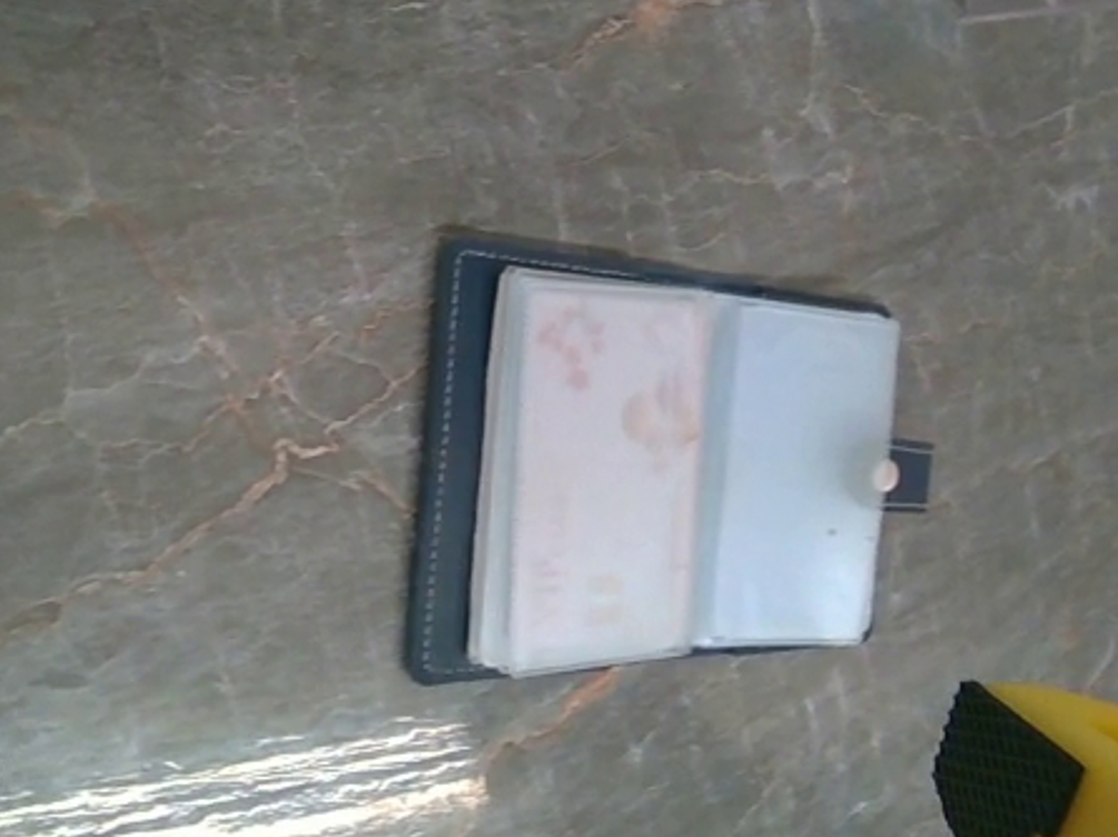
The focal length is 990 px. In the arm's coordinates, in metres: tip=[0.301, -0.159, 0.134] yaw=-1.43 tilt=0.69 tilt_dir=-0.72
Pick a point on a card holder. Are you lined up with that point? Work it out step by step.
Card holder: pixel (673, 487)
Spot straight below the gripper: (141, 526)
Gap right in the picture: about 0.132 m
Gap up in the picture: about -0.003 m
Picture right, in the arm's axes = (cos(yaw), sin(yaw)) = (cos(-1.43), sin(-1.43)) = (0.140, -0.990)
Picture up, in the arm's axes = (-sin(yaw), cos(yaw)) = (0.990, 0.140)
Move = gap right * picture right + gap up * picture up = 0.132 * (0.140, -0.990) + (-0.003) * (0.990, 0.140) = (0.016, -0.131) m
Goal = tip + move = (0.301, -0.159) + (0.016, -0.131) = (0.317, -0.290) m
Length of the move = sqrt(0.016^2 + (-0.131)^2) = 0.132 m
Lined up (within 0.02 m)? 0.132 >= 0.02, so no
